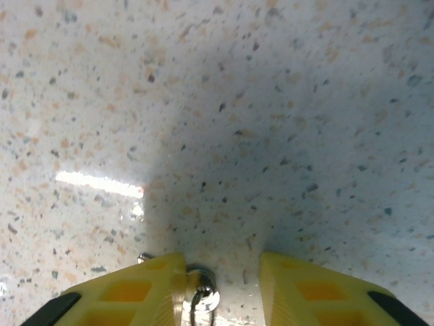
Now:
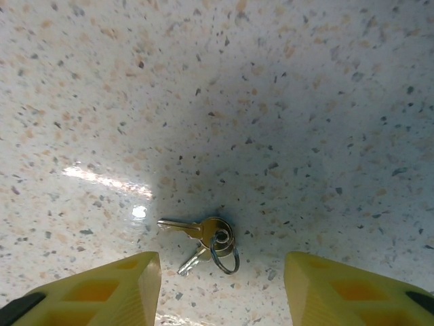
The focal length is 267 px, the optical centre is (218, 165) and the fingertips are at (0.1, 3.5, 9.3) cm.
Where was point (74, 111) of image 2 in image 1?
[73, 137]
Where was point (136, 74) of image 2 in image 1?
[146, 90]
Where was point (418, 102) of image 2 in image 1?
out of view
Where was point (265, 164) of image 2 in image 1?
[303, 187]
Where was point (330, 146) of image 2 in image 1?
[379, 162]
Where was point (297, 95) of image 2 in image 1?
[341, 106]
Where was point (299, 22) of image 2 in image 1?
[345, 18]
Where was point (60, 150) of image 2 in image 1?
[61, 182]
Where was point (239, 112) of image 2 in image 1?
[272, 129]
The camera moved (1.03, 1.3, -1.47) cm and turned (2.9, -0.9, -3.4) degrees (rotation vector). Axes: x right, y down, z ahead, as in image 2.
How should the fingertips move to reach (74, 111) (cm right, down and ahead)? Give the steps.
In image 1: (73, 137)
Lens distortion: small
Without the rotation = (73, 137) rotated by (-2.9, 0.9, 3.4) degrees = (81, 142)
Disparity in y = 142 − 111 = 31 px
Pixels from centre = 142 − 165 = -23 px
Depth = (focal length × move down − pixels from centre × move ahead) / disparity = (267 × 1.3 − (-23) × (-1.47)) / 31 = (347.1 − 33.81) / 31 = 313.29 / 31 = 10.1 cm
Right of the camera = (x − centre x) × depth / focal length = (74 − 218) × 10.1 / 267 = -5.4 cm
Down from the camera = (y − centre y) × depth / focal length = (111 − 165) × 10.1 / 267 = -2.0 cm
From the fingertips = (right, down, depth) − fingertips = (-5.4, -2.0, 10.1) − (0.1, 3.5, 9.3) = (-5.5, -5.5, 0.8) cm
Between the fingers? no
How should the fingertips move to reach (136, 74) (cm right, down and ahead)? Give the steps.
In image 1: (146, 90)
Lens distortion: small
Without the rotation = (146, 90) rotated by (-2.9, 0.9, 3.4) degrees = (155, 101)
Disparity in y = 101 − 74 = 27 px
Pixels from centre = 101 − 165 = -64 px
Depth = (focal length × move down − pixels from centre × move ahead) / disparity = (267 × 1.3 − (-64) × (-1.47)) / 27 = (347.1 − 94.08) / 27 = 253.02 / 27 = 9.4 cm
Right of the camera = (x − centre x) × depth / focal length = (136 − 218) × 9.4 / 267 = -2.9 cm
Down from the camera = (y − centre y) × depth / focal length = (74 − 165) × 9.4 / 267 = -3.2 cm
From the fingertips = (right, down, depth) − fingertips = (-2.9, -3.2, 9.4) − (0.1, 3.5, 9.3) = (-3.0, -6.7, 0.1) cm
Between the fingers? no
